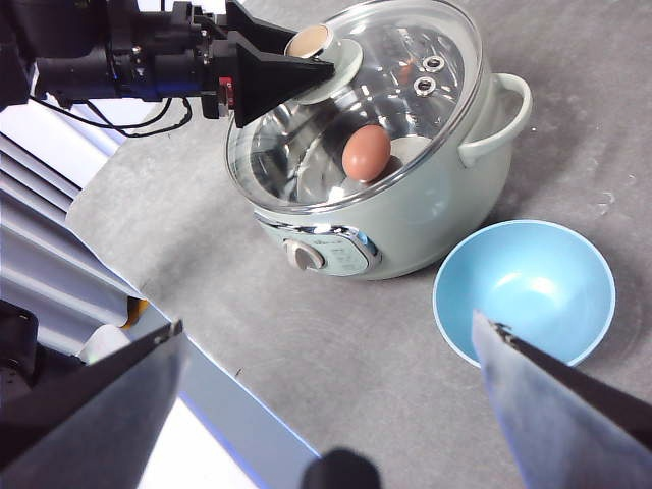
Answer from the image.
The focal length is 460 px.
What's the fingertip-to-target distance if the target is the reddish-brown egg? Measure in cm.
approximately 30.8 centimetres

to reach the plate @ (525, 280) do the jaws go right?
yes

Teleop check — nudging the hand 43 centimetres forward, would it still be short of the plate?
no

How far should the hand move laterally to line up with the steamer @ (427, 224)? Measure in cm.
right by 7.4 centimetres

